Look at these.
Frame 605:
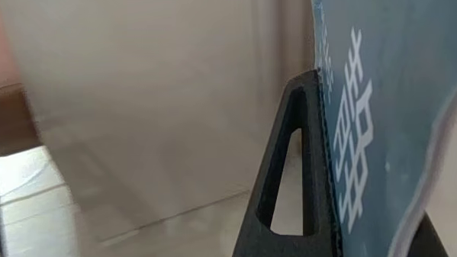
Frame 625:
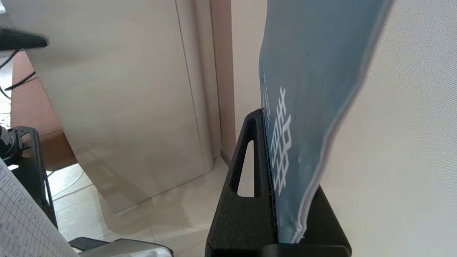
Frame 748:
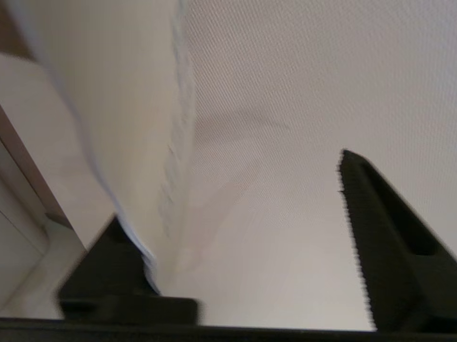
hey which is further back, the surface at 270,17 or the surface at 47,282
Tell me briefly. The surface at 47,282 lies farther out.
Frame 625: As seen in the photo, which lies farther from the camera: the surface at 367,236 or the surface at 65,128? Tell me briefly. Looks like the surface at 65,128.
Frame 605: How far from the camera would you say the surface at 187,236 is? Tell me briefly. Roughly 107.0 cm from the viewpoint.
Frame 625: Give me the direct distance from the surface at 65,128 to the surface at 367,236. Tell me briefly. Roughly 74.8 cm.
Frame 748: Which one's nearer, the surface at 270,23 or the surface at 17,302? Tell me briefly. That's the surface at 270,23.
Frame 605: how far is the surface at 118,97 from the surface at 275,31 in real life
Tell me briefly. It comes to 29.7 cm.
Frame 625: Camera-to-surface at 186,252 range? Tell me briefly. Estimated at 91.4 cm.
